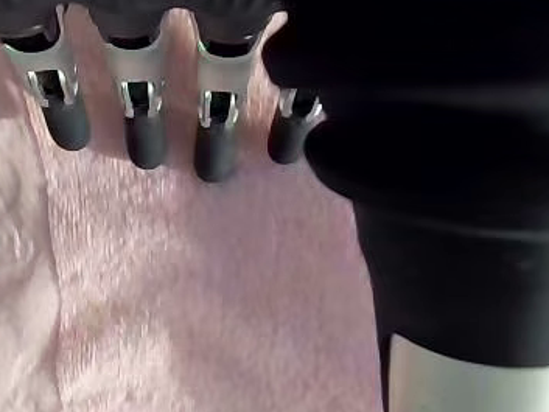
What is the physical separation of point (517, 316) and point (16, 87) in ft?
0.639

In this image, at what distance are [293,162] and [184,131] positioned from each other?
45mm

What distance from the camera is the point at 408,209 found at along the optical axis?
0.071 meters

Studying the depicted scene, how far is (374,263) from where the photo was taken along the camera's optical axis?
0.284ft

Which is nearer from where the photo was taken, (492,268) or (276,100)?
(492,268)

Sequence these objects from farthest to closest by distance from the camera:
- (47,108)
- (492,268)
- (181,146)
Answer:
(181,146), (47,108), (492,268)

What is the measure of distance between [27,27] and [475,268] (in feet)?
0.381

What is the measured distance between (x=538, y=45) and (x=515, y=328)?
41mm

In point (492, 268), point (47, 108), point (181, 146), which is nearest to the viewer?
point (492, 268)

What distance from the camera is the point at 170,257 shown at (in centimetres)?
19.8

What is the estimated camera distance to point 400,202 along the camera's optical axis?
7.1cm

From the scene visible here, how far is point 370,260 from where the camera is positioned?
0.285 ft

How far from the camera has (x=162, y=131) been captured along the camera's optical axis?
0.180 metres

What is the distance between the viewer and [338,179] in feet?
0.255

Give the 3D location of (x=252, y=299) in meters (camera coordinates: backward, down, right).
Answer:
(-0.198, 0.040, -0.010)

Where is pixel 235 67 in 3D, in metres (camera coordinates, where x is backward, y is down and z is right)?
(-0.144, -0.042, -0.012)

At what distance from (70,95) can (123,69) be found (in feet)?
0.066

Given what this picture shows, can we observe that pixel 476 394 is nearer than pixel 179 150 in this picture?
Yes

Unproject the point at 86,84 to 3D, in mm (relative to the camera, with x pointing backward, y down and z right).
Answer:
(-184, -48, -75)

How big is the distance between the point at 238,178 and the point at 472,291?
129 mm

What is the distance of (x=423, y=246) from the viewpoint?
0.075m

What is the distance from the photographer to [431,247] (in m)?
0.075

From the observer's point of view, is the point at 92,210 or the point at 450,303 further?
the point at 92,210
